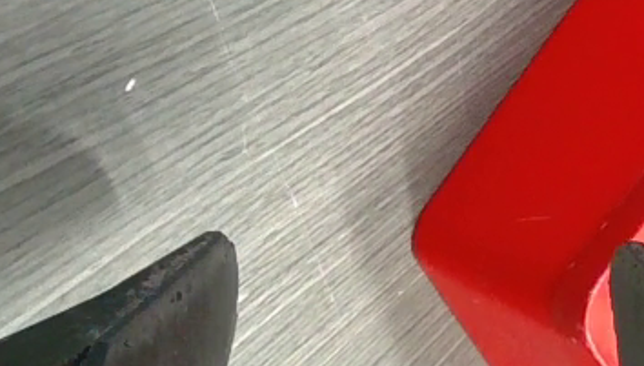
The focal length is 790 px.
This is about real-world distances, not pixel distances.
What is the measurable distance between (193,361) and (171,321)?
0.013m

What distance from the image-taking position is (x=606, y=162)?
0.702 feet

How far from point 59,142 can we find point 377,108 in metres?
0.084

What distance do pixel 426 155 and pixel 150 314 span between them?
133 mm

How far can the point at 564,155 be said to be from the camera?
0.729ft

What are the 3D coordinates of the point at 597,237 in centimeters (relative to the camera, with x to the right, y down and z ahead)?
(7.4, 1.5, 20.3)

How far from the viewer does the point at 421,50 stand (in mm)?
209

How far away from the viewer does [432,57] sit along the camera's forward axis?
213 mm

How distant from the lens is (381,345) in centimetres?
24.4

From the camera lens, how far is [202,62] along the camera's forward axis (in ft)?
0.532

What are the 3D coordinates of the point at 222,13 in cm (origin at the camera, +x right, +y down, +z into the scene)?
(-1.9, -3.4, 16.1)

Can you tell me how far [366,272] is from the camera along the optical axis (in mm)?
226

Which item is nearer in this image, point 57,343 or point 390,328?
point 57,343

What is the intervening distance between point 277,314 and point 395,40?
76mm

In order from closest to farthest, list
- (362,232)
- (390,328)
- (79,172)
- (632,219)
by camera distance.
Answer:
(79,172), (632,219), (362,232), (390,328)

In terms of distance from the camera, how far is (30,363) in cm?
9.0

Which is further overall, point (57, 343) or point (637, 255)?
point (637, 255)

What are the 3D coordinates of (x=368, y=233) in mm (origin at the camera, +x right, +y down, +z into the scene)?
(14, 14, 221)

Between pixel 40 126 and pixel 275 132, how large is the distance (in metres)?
0.054

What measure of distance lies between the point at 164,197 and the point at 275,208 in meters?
0.032

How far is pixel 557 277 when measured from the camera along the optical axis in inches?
7.99

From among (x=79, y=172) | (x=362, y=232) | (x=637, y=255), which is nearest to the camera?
(x=637, y=255)

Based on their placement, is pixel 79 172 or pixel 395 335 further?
pixel 395 335
